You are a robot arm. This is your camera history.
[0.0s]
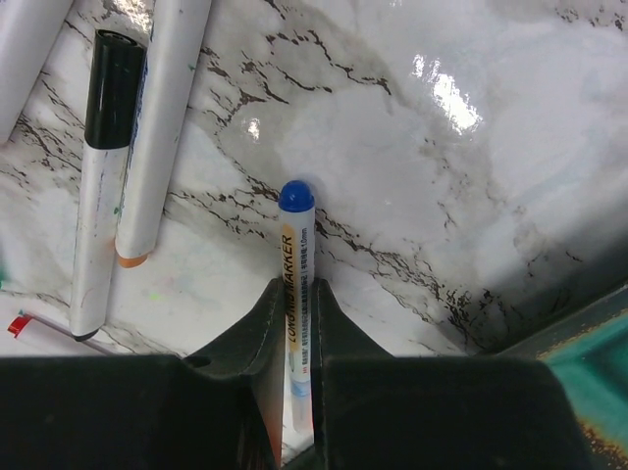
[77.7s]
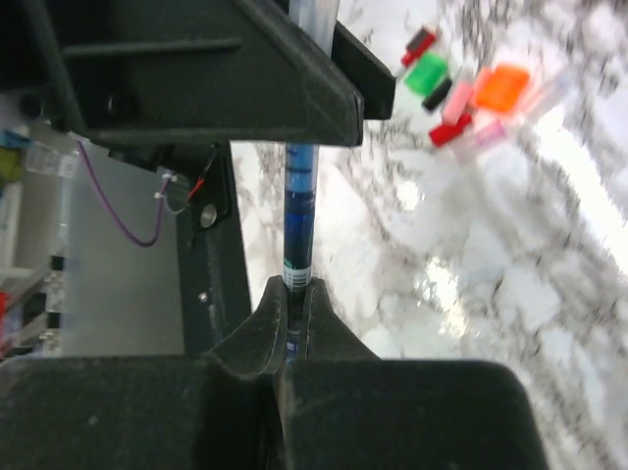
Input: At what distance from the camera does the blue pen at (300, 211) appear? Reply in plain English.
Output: The blue pen at (300, 211) sits about 11.8 cm away.
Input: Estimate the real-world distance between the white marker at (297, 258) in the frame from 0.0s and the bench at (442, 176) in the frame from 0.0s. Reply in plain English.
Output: Just about 5.5 cm.
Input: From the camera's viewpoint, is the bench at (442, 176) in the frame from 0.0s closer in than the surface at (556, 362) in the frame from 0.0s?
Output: Yes.
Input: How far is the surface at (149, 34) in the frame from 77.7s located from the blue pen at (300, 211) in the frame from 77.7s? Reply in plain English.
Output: That's roughly 6.3 cm.
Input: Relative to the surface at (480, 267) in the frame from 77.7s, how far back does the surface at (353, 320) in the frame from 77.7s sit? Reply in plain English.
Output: Estimated 5.7 cm.
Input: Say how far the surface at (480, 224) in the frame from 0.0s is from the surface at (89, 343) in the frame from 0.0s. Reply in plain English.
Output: Around 17.5 cm, point to point.
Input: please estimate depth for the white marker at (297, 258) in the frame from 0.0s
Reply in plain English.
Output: 13.0 cm or so.
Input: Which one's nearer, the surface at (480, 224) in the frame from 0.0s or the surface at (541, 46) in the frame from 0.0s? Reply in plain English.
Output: I'd say the surface at (541, 46) in the frame from 0.0s.
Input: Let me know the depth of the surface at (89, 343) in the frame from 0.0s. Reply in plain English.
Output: The depth is 17.6 cm.
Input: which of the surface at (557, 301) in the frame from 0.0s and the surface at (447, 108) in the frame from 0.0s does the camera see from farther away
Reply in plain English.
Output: The surface at (557, 301) in the frame from 0.0s is the farther one.
